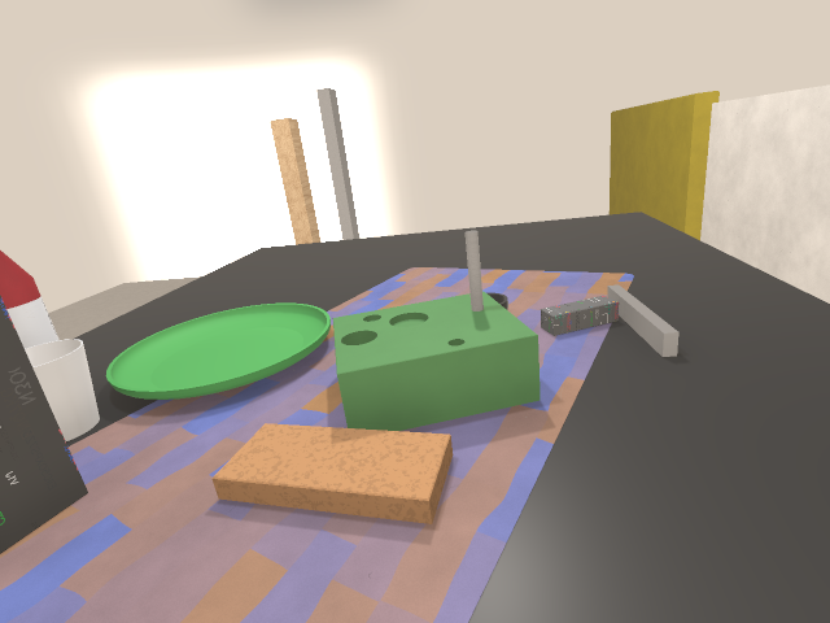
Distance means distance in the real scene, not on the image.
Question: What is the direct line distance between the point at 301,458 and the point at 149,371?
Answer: 287 millimetres

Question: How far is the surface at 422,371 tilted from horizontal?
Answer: 90°

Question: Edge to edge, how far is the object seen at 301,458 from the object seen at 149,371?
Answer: 82 millimetres

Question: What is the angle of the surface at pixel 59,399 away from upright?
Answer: 7°

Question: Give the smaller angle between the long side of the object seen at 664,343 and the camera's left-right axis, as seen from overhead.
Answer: 87°

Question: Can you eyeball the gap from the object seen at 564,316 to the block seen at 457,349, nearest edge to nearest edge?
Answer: 62 millimetres

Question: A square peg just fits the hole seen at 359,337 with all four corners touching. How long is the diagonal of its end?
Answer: 30 millimetres

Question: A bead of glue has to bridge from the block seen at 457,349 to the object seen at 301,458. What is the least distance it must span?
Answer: 7 millimetres

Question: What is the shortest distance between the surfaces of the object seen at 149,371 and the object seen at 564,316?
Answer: 223 millimetres

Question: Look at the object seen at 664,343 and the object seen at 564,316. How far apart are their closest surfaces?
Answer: 6 millimetres

